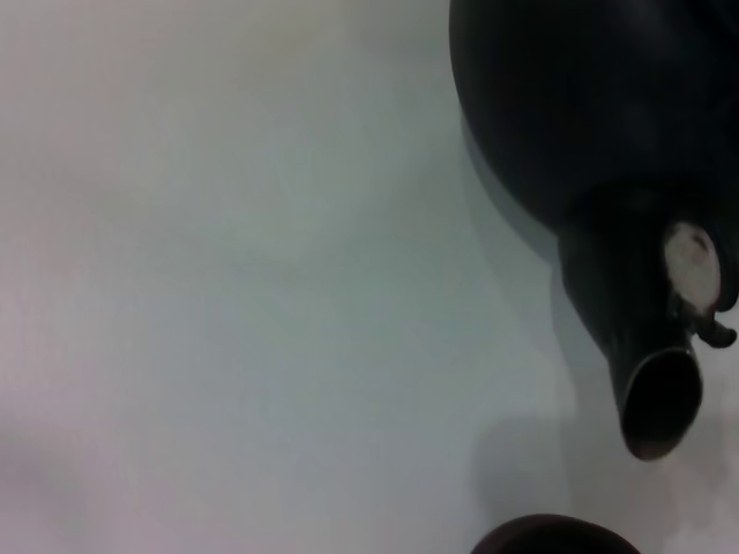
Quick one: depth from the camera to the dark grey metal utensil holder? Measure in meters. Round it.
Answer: I don't see the dark grey metal utensil holder anywhere in the frame.
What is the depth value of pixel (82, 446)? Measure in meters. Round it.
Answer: Maybe 0.18 m.
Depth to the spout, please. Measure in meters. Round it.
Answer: It's about 0.12 m away.
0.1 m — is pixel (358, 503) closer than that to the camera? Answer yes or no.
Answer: no
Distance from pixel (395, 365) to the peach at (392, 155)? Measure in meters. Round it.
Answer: This image doesn't seem to have a peach in it.
